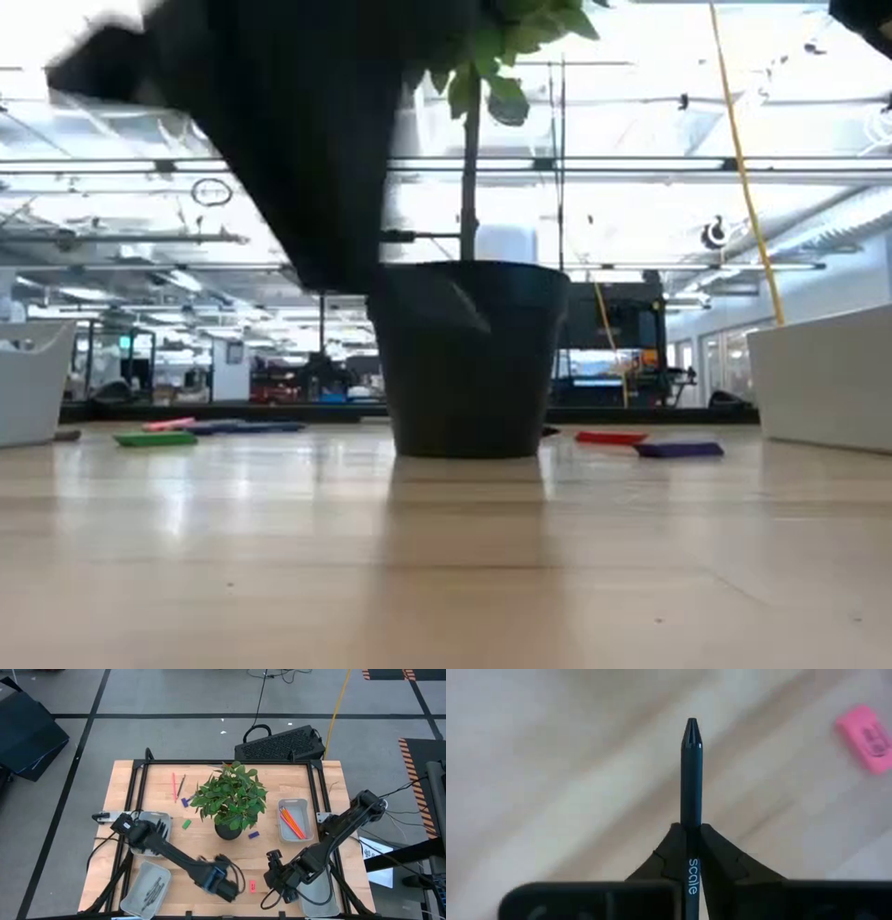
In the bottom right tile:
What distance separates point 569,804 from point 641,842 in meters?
0.062

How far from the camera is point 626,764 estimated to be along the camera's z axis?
6.54 inches

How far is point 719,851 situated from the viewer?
0.249 ft

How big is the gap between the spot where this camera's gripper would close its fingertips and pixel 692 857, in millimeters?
13

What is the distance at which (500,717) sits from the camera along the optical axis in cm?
16.1

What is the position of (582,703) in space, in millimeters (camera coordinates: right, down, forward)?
(-63, -67, 161)

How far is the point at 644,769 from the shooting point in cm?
16.7

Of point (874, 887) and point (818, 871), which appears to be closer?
point (874, 887)

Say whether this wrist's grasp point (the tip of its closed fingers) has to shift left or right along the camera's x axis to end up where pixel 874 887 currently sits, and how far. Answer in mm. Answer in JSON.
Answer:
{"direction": "right", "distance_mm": 22}

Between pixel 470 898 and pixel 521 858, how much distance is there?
0.053 m

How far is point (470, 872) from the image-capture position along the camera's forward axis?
0.173 metres

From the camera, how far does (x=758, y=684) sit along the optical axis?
0.161m

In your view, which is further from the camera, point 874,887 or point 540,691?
point 540,691

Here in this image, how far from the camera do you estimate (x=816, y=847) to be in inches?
6.89

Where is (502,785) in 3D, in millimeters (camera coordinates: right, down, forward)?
(-125, -8, 166)

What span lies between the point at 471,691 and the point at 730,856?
0.205 metres

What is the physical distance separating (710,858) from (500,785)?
0.169 meters

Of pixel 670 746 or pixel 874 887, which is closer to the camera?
pixel 874 887

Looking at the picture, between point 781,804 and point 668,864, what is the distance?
0.135 metres

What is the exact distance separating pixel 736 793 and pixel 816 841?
7.5 cm

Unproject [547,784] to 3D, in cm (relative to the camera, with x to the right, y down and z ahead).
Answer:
(-9.1, -0.9, 16.7)

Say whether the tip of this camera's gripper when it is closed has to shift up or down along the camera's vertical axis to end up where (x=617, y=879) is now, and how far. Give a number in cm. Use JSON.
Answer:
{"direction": "down", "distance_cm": 4.6}

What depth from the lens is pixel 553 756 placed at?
165 mm

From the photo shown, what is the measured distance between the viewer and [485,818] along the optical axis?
6.65 inches

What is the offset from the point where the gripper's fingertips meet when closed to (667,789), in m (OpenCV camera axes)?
(-0.013, -0.025, 0.059)
